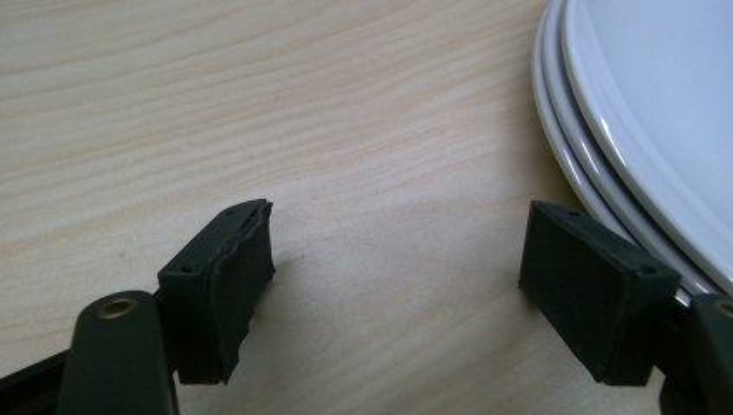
Q: Roughly how far is pixel [6, 180] from pixel [578, 59] in the actual scene? Measure in centimeters. Digits only.
A: 18.3
Q: Which is the closer of the two, pixel [268, 140] or pixel [194, 54]?
A: pixel [268, 140]
Q: What distance separates pixel [180, 140] from pixel [709, 101]? Measure in centimeters. Digits only.
A: 18.6
